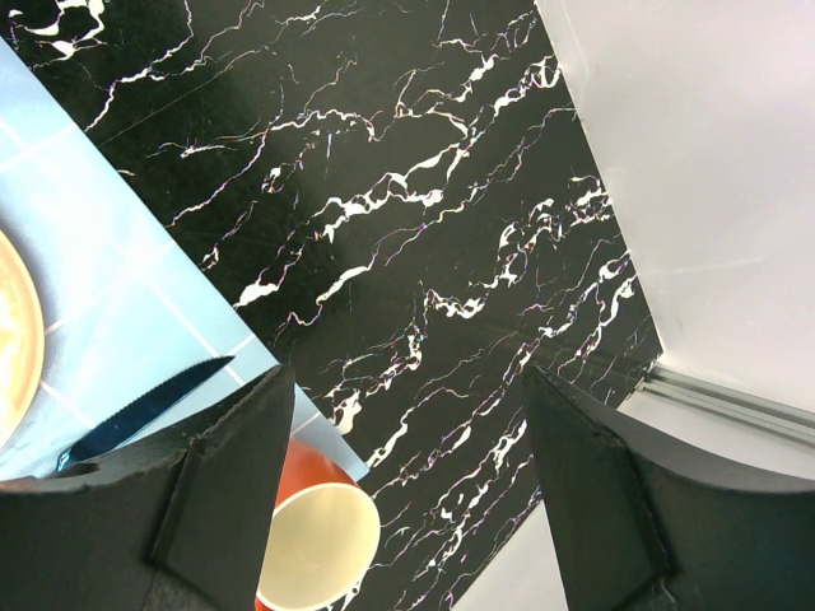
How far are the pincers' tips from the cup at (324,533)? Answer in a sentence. The gap between the jaw tips and the cup at (324,533) is about 9.4 inches.
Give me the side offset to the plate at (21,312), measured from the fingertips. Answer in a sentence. The off-center distance of the plate at (21,312) from the gripper centerline is 8.5 inches to the left.
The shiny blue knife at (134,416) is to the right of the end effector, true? no
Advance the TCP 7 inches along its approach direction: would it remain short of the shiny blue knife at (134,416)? no
